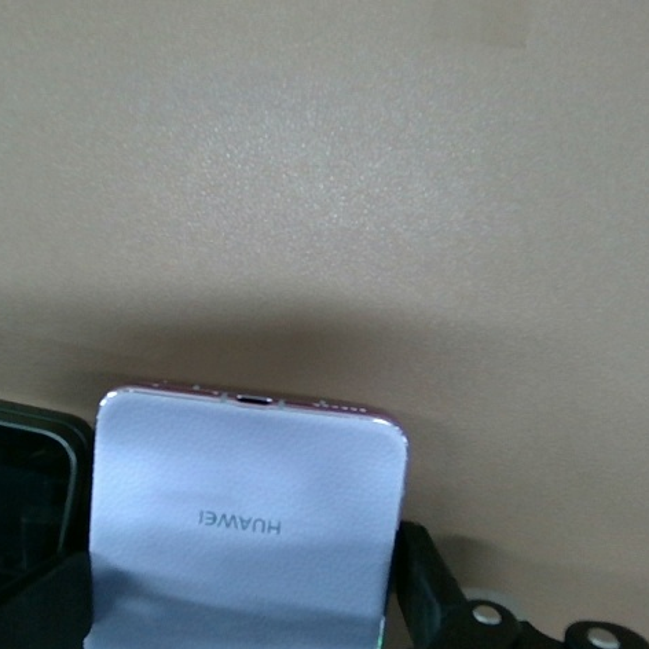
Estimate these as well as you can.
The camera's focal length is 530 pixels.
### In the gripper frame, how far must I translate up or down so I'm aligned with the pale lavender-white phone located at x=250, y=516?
up: 2.3 cm

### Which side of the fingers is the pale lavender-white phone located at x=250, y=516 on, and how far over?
right: 0.5 cm

